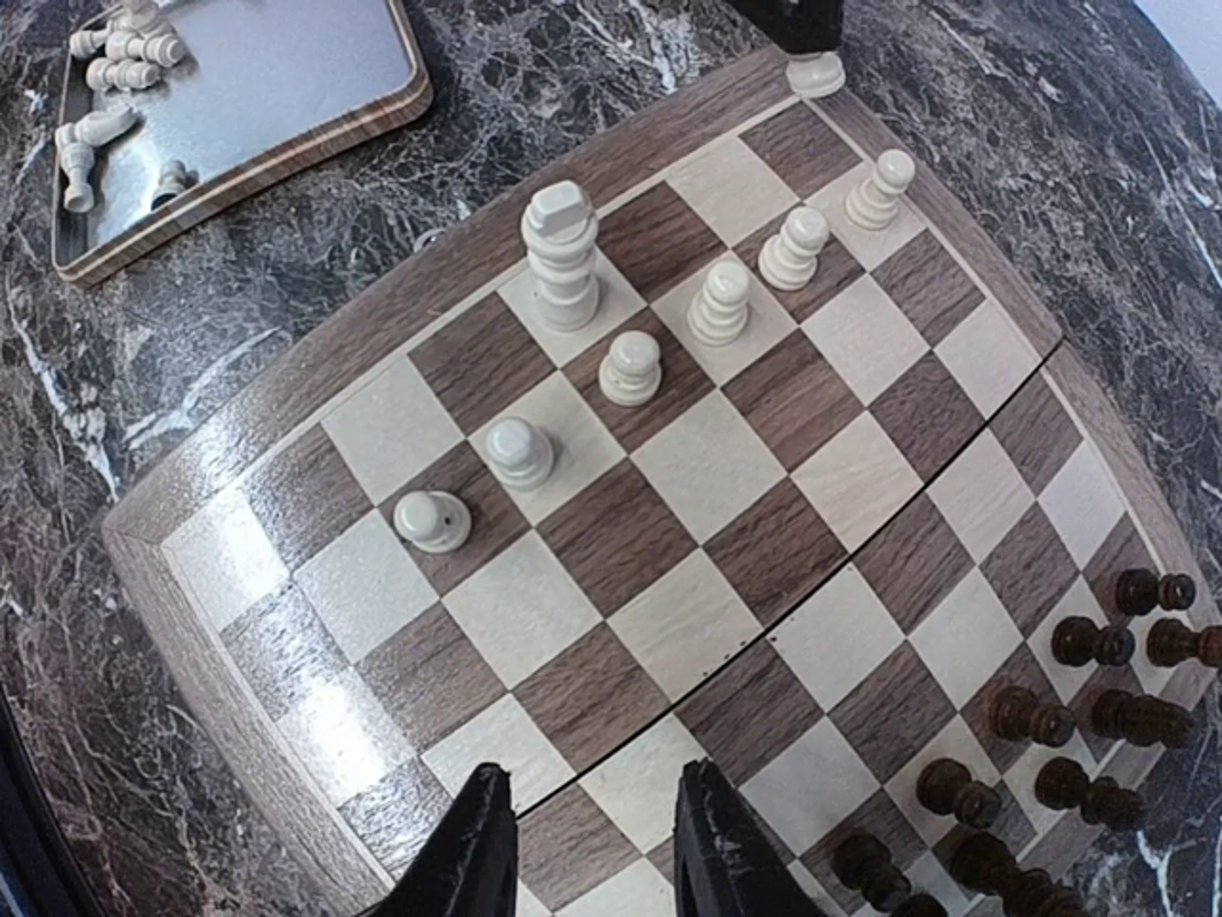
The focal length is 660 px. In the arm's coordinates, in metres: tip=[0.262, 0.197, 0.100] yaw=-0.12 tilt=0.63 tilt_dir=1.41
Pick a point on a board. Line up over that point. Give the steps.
Board: at (783, 572)
Spot straight below the gripper: (589, 712)
Offset right in the picture ≈ 0.051 m
Offset up in the picture ≈ 0.035 m
Picture right, in the arm's axes = (cos(yaw), sin(yaw)) = (cos(-0.12), sin(-0.12)) = (0.993, -0.120)
Picture up, in the arm's axes = (-sin(yaw), cos(yaw)) = (0.120, 0.993)
Move = offset right × picture right + offset up × picture up = 0.051 × (0.993, -0.120) + 0.035 × (0.120, 0.993) = (0.055, 0.029) m
Goal = tip + move = (0.262, 0.197) + (0.055, 0.029) = (0.317, 0.226) m
Length of the move = √(0.055² + 0.029²) = 0.062 m
Lined up before the move (within 0.02 m)? 0.062 ≥ 0.02, so no
